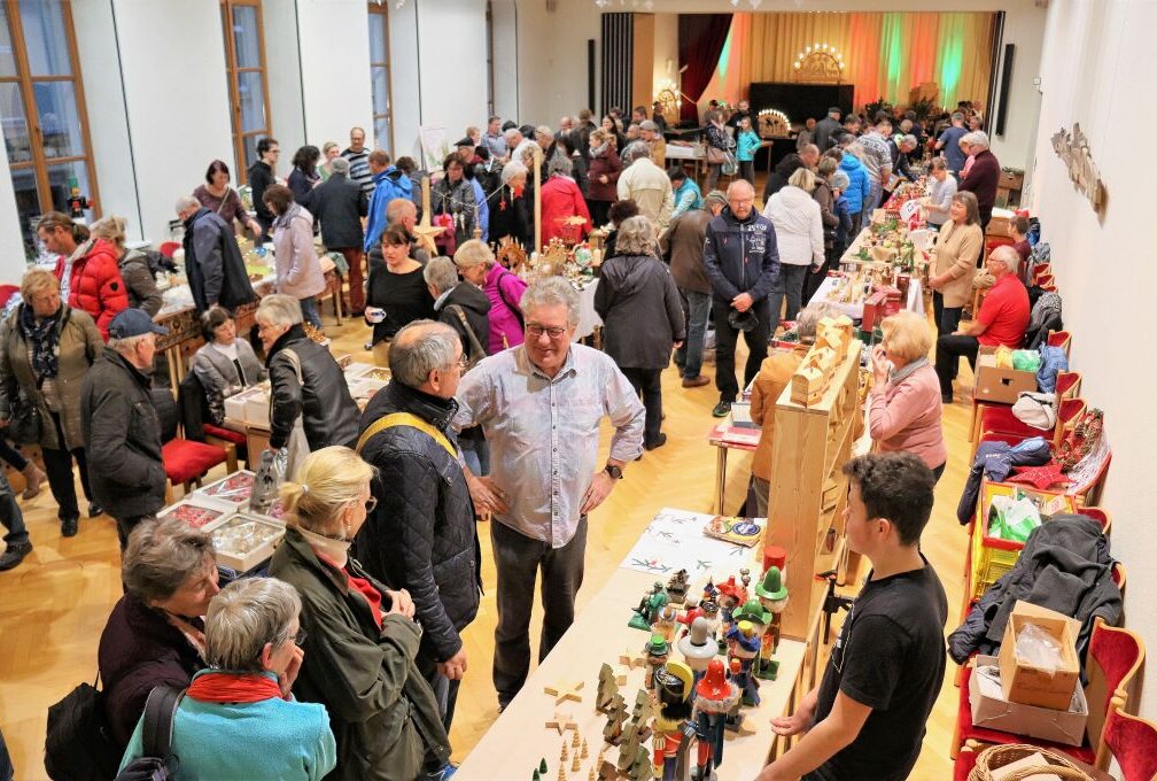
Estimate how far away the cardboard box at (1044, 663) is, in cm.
324.8
